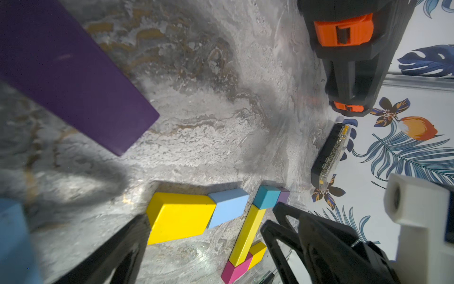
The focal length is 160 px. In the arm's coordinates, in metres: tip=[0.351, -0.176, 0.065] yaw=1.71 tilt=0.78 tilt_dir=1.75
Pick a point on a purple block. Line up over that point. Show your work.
Purple block: at (55, 65)
Where the gripper would land: (177, 180)
Error right in the image ≈ -0.045 m
Error up in the image ≈ 0.083 m
Image right, in the arm's axes = (cos(yaw), sin(yaw)) = (cos(1.71), sin(1.71)) = (-0.139, 0.990)
Image up, in the arm's axes = (-sin(yaw), cos(yaw)) = (-0.990, -0.139)
Move = error right * image right + error up * image up = -0.045 * (-0.139, 0.990) + 0.083 * (-0.990, -0.139) = (-0.076, -0.056) m
Goal = tip + move = (0.351, -0.176) + (-0.076, -0.056) = (0.275, -0.232) m
Length of the move = sqrt((-0.076)^2 + (-0.056)^2) = 0.094 m
Already lined up (within 0.02 m)? 0.094 >= 0.02, so no
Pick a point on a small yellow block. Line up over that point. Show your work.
Small yellow block: at (257, 250)
Where the gripper would land: (177, 180)
Error right in the image ≈ 0.131 m
Error up in the image ≈ -0.230 m
Image right, in the arm's axes = (cos(yaw), sin(yaw)) = (cos(1.71), sin(1.71)) = (-0.139, 0.990)
Image up, in the arm's axes = (-sin(yaw), cos(yaw)) = (-0.990, -0.139)
Move = error right * image right + error up * image up = 0.131 * (-0.139, 0.990) + (-0.230) * (-0.990, -0.139) = (0.209, 0.162) m
Goal = tip + move = (0.351, -0.176) + (0.209, 0.162) = (0.560, -0.014) m
Length of the move = sqrt(0.209^2 + 0.162^2) = 0.264 m
Already lined up (within 0.02 m)? 0.264 >= 0.02, so no
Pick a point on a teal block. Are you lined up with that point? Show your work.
Teal block: at (267, 196)
Where the gripper would land: (177, 180)
Error right in the image ≈ 0.129 m
Error up in the image ≈ -0.098 m
Image right, in the arm's axes = (cos(yaw), sin(yaw)) = (cos(1.71), sin(1.71)) = (-0.139, 0.990)
Image up, in the arm's axes = (-sin(yaw), cos(yaw)) = (-0.990, -0.139)
Move = error right * image right + error up * image up = 0.129 * (-0.139, 0.990) + (-0.098) * (-0.990, -0.139) = (0.079, 0.141) m
Goal = tip + move = (0.351, -0.176) + (0.079, 0.141) = (0.430, -0.035) m
Length of the move = sqrt(0.079^2 + 0.141^2) = 0.162 m
Lined up (within 0.02 m)? 0.162 >= 0.02, so no
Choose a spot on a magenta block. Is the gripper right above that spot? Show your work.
Magenta block: at (232, 272)
Where the gripper would land: (177, 180)
Error right in the image ≈ 0.057 m
Error up in the image ≈ -0.192 m
Image right, in the arm's axes = (cos(yaw), sin(yaw)) = (cos(1.71), sin(1.71)) = (-0.139, 0.990)
Image up, in the arm's axes = (-sin(yaw), cos(yaw)) = (-0.990, -0.139)
Move = error right * image right + error up * image up = 0.057 * (-0.139, 0.990) + (-0.192) * (-0.990, -0.139) = (0.182, 0.083) m
Goal = tip + move = (0.351, -0.176) + (0.182, 0.083) = (0.533, -0.093) m
Length of the move = sqrt(0.182^2 + 0.083^2) = 0.200 m
Lined up (within 0.02 m)? 0.200 >= 0.02, so no
